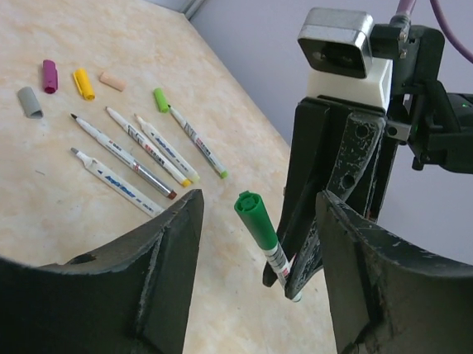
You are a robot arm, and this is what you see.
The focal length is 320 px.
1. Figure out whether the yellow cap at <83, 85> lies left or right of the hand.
left
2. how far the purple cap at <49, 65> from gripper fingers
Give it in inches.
12.3 in
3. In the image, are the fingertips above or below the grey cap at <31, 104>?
below
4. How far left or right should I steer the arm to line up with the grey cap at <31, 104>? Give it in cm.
21.1 cm left
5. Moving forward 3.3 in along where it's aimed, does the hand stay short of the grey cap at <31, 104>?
yes
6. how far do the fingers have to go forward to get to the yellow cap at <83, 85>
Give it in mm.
210 mm
